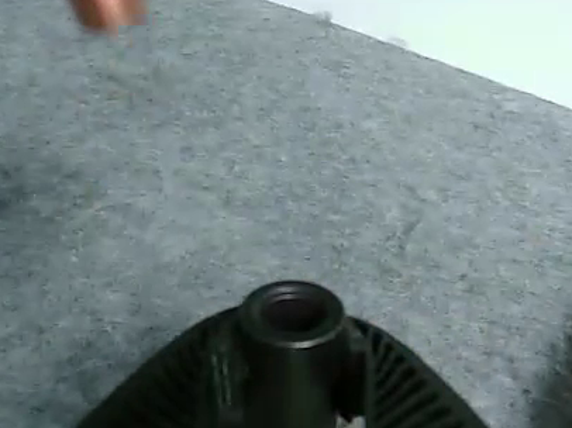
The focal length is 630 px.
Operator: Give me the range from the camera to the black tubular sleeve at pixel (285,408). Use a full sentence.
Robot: Judging by eye, the black tubular sleeve at pixel (285,408) is 10.8 centimeters from the camera.
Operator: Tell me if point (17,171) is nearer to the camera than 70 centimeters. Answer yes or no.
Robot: Yes
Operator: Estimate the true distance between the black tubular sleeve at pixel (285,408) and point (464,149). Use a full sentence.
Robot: A string stretched from the black tubular sleeve at pixel (285,408) to point (464,149) would measure 29.3 centimeters.
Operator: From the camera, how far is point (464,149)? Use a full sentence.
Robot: Point (464,149) is at a depth of 37.1 centimeters.
